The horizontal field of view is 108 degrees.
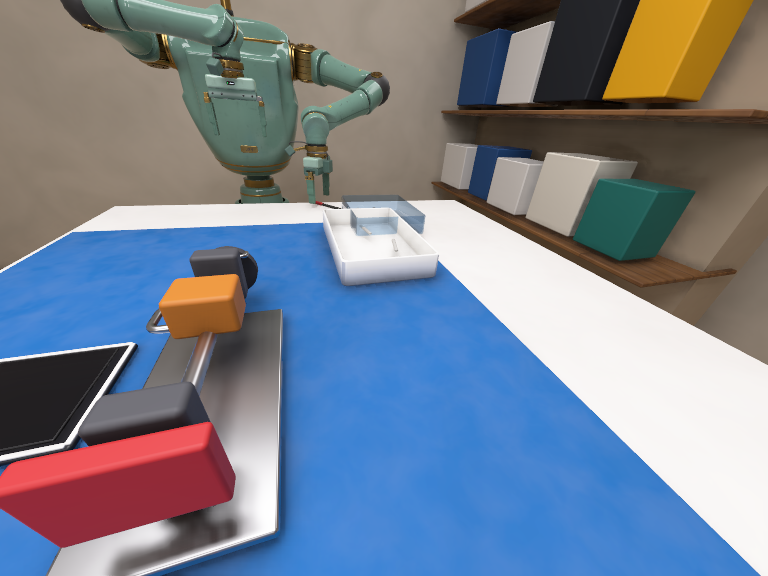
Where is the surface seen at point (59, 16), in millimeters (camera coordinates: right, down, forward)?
(-1588, -1328, 1357)

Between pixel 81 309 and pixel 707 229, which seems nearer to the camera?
pixel 81 309

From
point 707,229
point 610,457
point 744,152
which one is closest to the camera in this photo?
point 610,457

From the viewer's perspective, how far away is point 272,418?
0.826ft

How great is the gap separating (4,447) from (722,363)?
30.86 inches

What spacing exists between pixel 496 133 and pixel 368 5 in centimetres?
113.2

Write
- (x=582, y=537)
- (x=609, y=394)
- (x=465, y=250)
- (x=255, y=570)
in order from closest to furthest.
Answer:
(x=255, y=570), (x=582, y=537), (x=609, y=394), (x=465, y=250)

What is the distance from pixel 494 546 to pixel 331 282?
39.1 centimetres

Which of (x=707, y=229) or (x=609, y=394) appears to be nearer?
(x=609, y=394)

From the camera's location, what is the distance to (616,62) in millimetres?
1003

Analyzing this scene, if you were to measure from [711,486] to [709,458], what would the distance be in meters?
0.034

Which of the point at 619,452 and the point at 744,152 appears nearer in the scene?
the point at 619,452

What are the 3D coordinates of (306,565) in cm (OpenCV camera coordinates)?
(-5.1, 18.2, 18.2)

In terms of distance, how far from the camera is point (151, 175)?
70.02 inches

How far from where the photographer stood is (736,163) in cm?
94.6

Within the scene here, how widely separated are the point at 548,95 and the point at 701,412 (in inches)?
57.57

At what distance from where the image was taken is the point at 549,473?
240 millimetres

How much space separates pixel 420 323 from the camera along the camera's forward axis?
406 millimetres

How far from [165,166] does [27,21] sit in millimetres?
743

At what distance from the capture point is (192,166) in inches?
71.48

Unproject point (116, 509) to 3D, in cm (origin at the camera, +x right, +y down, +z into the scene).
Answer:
(-14.0, 11.6, 14.5)

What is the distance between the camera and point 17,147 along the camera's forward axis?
1545 millimetres

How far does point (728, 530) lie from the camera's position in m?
0.217
